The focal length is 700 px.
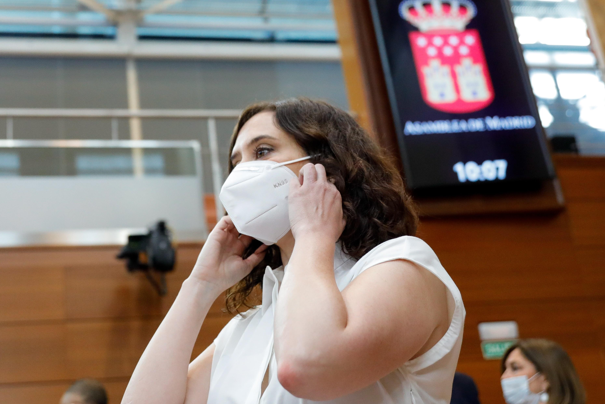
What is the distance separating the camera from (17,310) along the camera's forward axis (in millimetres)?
4548

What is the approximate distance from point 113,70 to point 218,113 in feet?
15.7

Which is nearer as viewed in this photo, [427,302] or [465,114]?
[427,302]

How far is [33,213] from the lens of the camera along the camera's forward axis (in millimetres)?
4954

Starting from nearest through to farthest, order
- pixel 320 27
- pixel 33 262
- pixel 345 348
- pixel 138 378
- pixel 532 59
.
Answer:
pixel 345 348 → pixel 138 378 → pixel 33 262 → pixel 532 59 → pixel 320 27

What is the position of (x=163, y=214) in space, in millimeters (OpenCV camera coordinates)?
(-1043, 92, 5232)

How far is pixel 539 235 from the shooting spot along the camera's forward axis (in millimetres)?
5242

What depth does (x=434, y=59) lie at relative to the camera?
203 inches

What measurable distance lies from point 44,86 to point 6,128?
9.68 feet

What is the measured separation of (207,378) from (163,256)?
3312mm

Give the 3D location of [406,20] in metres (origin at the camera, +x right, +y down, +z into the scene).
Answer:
(0.78, -1.36, 5.27)

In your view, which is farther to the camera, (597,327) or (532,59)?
(532,59)

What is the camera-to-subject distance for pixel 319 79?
1086 cm

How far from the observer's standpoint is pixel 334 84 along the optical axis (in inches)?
429

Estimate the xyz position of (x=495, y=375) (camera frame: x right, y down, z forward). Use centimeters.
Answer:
(128, 115, 468)

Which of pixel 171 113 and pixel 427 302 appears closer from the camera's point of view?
pixel 427 302

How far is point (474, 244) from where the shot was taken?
16.6ft

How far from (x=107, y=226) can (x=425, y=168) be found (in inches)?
90.9

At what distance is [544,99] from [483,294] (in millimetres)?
2010

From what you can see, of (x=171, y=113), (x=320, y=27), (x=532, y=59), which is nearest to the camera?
(x=171, y=113)

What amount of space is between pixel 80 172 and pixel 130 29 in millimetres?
5441

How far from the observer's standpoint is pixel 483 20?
5439 millimetres

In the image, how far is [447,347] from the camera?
1.09m
